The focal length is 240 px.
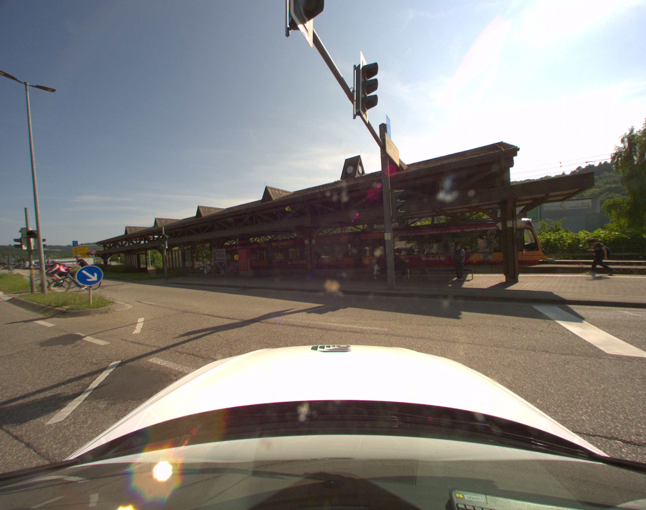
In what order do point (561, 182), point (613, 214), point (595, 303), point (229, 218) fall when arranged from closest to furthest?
1. point (595, 303)
2. point (561, 182)
3. point (229, 218)
4. point (613, 214)

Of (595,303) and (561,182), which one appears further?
(561,182)

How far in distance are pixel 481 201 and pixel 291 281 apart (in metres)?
9.49

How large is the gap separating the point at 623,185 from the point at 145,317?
37.6 metres

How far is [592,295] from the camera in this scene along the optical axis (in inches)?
269

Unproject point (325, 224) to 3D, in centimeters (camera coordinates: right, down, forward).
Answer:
(-13, -161, 1380)

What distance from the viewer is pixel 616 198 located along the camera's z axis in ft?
75.5

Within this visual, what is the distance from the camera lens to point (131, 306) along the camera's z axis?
8.15 m

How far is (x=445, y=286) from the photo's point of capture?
9.51 meters

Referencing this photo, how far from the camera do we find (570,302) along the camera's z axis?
20.6 feet

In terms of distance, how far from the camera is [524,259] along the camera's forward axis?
51.9 feet

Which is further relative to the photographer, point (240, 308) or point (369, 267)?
point (369, 267)

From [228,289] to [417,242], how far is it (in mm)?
14222

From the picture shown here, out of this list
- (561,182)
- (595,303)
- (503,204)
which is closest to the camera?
(595,303)

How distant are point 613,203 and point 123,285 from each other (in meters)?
41.7

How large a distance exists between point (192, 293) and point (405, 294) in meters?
8.95

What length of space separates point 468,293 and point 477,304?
4.05ft

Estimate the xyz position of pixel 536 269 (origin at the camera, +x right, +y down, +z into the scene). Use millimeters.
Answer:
(12060, 912, 13948)

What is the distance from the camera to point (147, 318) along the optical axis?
6337 mm

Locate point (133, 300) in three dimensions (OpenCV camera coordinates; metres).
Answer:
(-7.61, 1.81, 9.49)

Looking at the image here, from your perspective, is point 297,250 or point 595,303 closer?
point 595,303

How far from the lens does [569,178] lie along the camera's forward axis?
24.5 ft

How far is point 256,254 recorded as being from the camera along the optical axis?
108 feet
